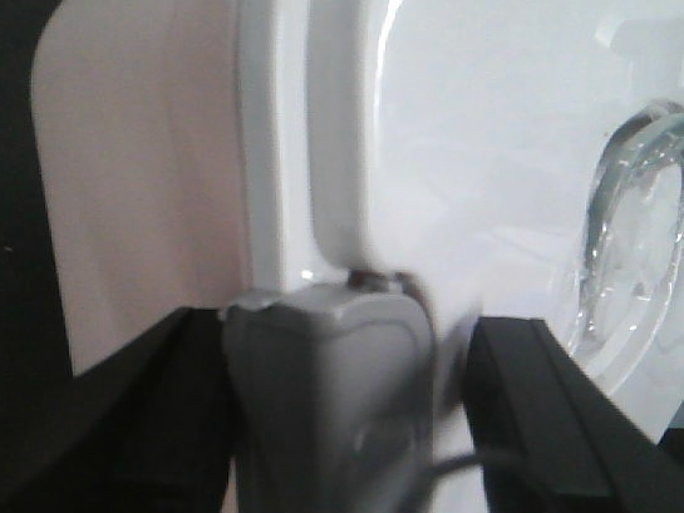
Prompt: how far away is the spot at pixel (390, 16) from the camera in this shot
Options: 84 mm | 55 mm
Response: 84 mm

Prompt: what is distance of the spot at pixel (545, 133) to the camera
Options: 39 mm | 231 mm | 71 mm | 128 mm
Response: 128 mm

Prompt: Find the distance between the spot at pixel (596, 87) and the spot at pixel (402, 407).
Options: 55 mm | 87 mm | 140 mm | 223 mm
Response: 87 mm

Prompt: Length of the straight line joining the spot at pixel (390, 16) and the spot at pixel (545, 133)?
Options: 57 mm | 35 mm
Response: 57 mm

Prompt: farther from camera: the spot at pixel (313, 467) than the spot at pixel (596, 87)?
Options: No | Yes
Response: No

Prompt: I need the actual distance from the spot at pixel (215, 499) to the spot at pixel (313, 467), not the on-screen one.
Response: 15 mm.

